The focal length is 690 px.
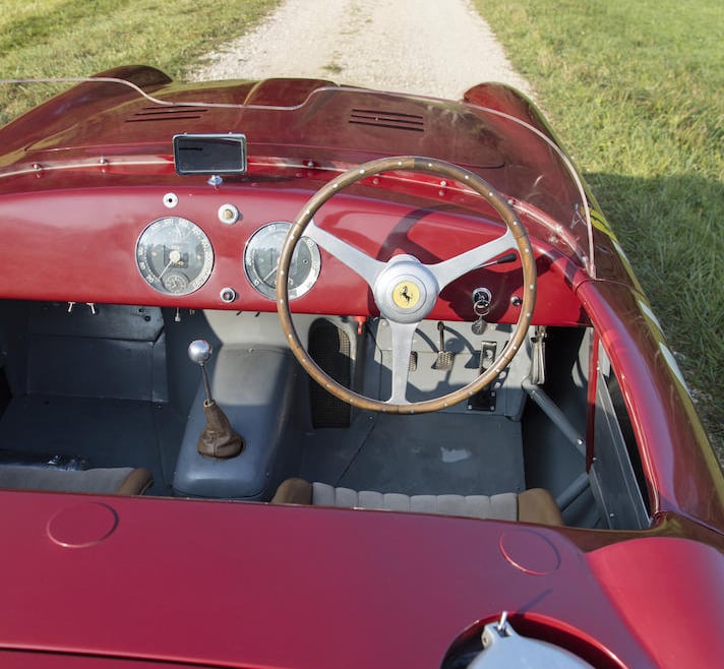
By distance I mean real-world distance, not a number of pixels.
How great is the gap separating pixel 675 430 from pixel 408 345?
67cm

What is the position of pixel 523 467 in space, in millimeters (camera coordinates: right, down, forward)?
(646, 532, 2750)

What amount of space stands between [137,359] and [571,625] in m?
2.14

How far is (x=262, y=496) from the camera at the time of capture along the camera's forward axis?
2111mm

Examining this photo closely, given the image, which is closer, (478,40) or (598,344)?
(598,344)

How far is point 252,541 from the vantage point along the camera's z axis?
1.20m

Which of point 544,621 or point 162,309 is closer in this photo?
point 544,621

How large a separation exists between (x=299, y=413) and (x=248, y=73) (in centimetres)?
576

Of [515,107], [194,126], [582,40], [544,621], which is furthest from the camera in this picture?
[582,40]

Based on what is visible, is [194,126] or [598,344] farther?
[194,126]

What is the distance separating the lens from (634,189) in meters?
5.12

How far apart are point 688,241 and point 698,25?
1015 centimetres

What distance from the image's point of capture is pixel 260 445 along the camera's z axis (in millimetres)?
2152

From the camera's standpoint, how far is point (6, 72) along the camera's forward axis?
696 centimetres

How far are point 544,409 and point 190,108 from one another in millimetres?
1689

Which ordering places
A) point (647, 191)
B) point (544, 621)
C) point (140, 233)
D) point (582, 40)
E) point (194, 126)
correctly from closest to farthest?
point (544, 621) → point (140, 233) → point (194, 126) → point (647, 191) → point (582, 40)

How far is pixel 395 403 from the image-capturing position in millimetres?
1806

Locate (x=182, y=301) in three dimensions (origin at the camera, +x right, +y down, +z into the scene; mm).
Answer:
(-538, -99, 2059)

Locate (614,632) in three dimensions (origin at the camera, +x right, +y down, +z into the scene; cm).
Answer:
(40, 47, 109)

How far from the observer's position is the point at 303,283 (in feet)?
6.61

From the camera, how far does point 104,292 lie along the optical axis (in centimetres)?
206

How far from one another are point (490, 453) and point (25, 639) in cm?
202

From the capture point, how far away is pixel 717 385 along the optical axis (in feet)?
11.4
